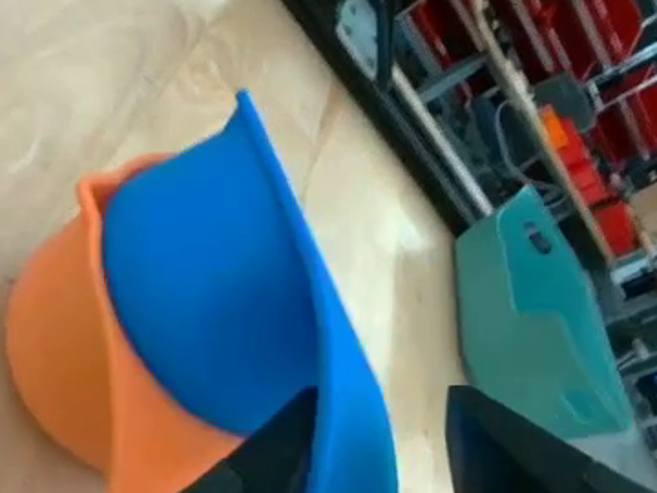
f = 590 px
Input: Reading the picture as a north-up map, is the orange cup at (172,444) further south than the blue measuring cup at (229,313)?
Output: yes
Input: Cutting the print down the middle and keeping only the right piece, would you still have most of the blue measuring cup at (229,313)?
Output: no
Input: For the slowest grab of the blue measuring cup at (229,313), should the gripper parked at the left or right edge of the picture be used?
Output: right
